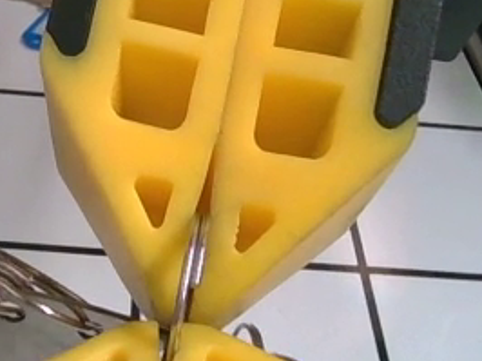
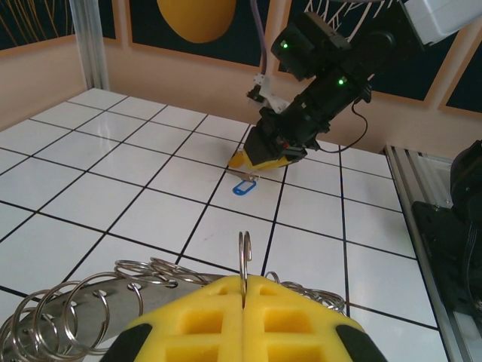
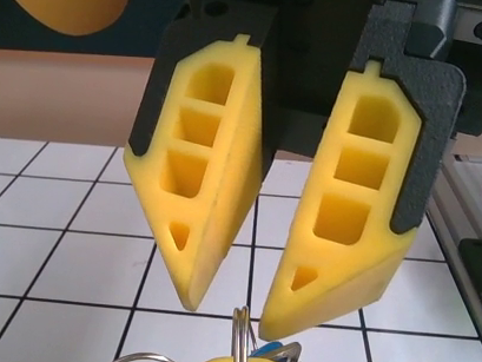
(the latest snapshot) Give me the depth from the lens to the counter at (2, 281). Maybe 420 mm.
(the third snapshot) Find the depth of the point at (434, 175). Depth: 101 mm.
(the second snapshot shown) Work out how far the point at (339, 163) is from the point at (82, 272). The distance is about 469 mm.
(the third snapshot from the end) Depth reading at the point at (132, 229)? 91 mm, roughly.
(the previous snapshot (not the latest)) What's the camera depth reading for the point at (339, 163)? 581 mm from the camera.
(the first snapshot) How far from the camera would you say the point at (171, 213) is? I'd say 92 mm.
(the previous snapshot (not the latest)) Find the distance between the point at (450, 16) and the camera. About 280 mm.
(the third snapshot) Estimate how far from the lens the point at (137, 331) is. Somewhere near 378 mm.
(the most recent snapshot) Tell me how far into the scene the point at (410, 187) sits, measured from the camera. Looks like 100 mm.
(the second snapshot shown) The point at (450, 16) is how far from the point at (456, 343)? It comes to 329 mm.
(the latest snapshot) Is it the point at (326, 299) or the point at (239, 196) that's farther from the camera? The point at (239, 196) is more distant.
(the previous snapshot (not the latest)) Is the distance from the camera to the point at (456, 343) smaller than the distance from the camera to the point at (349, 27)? yes
